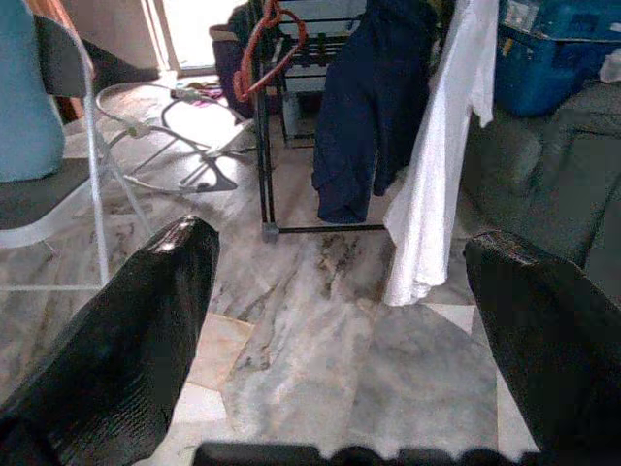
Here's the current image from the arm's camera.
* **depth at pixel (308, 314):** 1076 millimetres
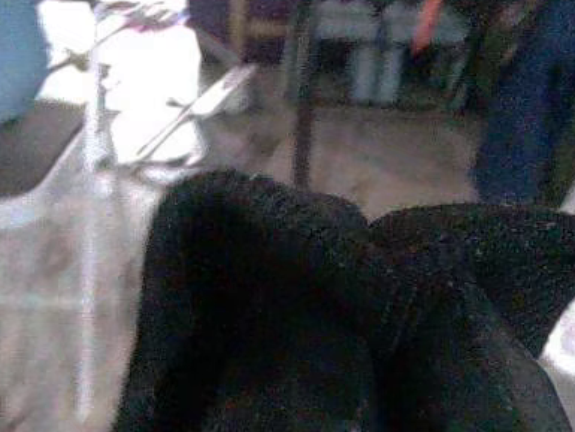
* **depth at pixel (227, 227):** 76 millimetres
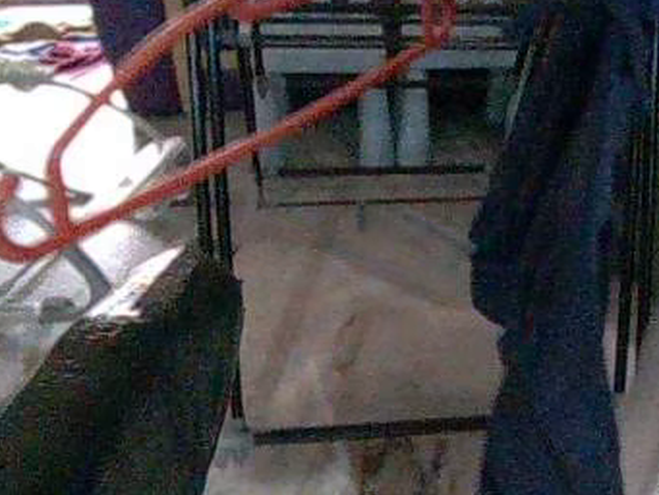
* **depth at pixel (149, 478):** 72 millimetres
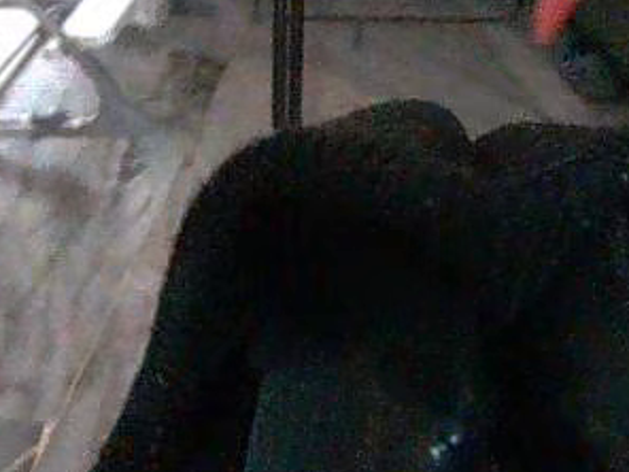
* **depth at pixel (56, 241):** 1147 millimetres
